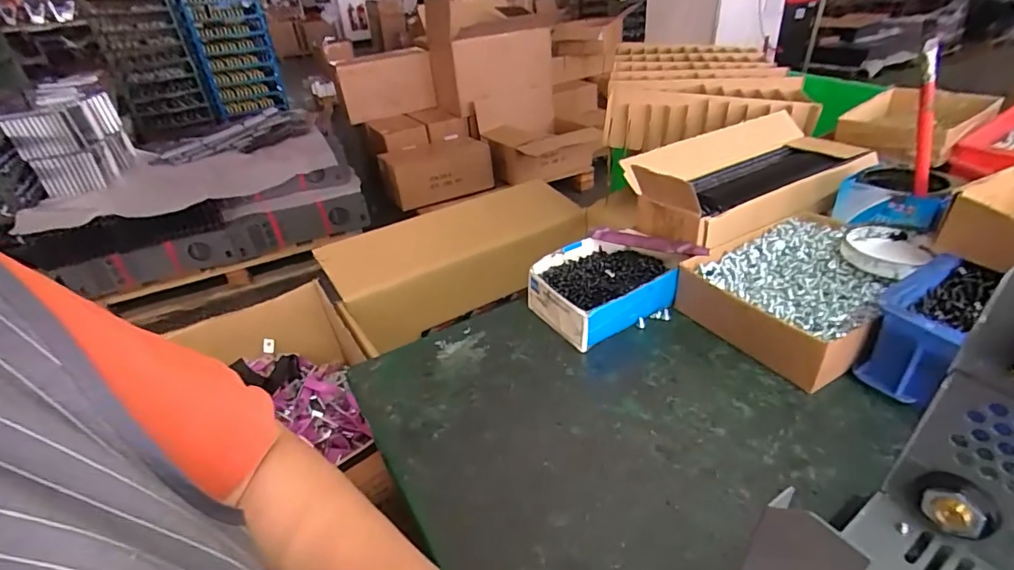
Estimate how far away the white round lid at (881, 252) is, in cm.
49.0
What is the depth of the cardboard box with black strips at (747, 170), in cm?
61.4
